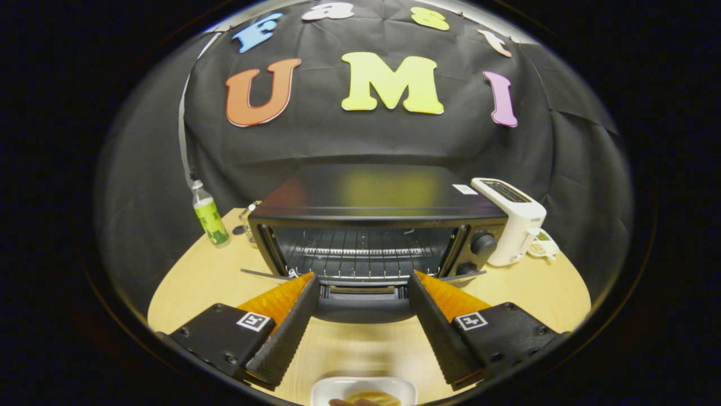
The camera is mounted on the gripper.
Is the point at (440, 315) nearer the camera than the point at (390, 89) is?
yes
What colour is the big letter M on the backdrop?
The letter M is yellow.
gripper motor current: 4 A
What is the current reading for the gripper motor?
4 A
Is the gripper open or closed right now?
It is open.
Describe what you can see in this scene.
A black toaster oven with its door open sits on a light wooden table, with a bottle to its left, a white appliance to its right and a white dish in front. Behind it hangs a dark cloth with colourful letters on it. Two gripper fingers reach in from the bottom of the view.
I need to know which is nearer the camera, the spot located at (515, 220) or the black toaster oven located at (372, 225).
Should be the black toaster oven.
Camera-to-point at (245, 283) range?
That's 11.0 inches.
